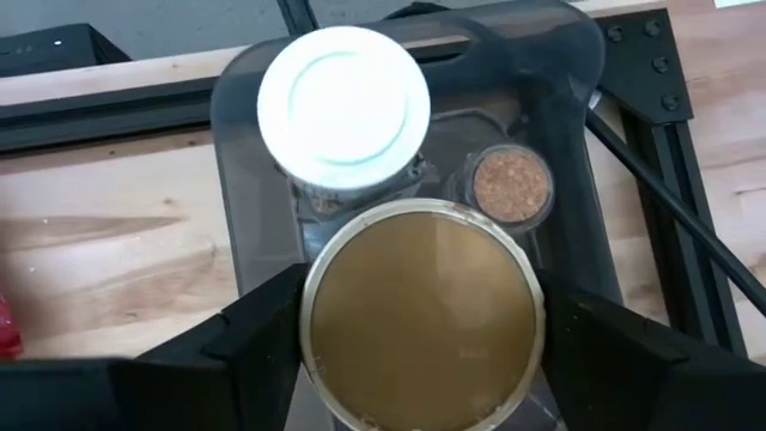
From where the picture was taken, the small spice jar seen at column 511, row 183 is about 6.0 in away.
The depth of the white-lidded jar seen at column 345, row 107 is 4.0 in.
The span of the white-lidded jar seen at column 345, row 107 from edge to edge is 1.8 in.
The scene depth at the gold-lidded jar seen at column 418, row 311 is 3.7 in.
